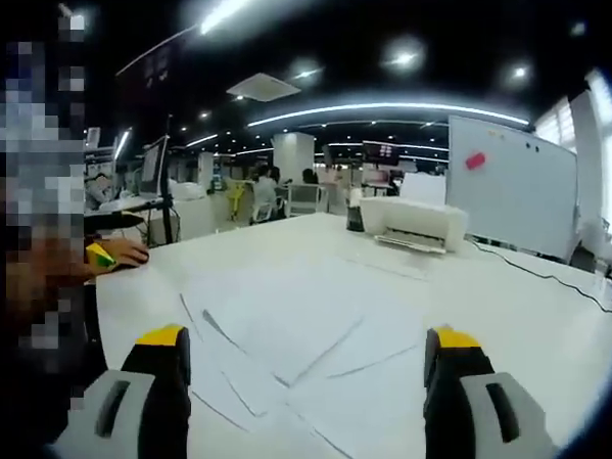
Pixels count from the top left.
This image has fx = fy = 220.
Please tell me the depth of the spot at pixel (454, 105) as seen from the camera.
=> 2.64 m
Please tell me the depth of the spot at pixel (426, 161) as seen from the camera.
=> 4.79 m
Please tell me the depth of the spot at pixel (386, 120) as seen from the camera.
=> 4.53 m
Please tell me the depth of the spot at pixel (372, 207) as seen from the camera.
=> 0.77 m
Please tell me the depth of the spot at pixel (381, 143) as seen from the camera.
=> 2.82 m
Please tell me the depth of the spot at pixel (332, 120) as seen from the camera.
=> 4.95 m
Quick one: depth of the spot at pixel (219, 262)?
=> 0.50 m
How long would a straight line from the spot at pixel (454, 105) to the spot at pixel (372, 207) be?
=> 3.67 m
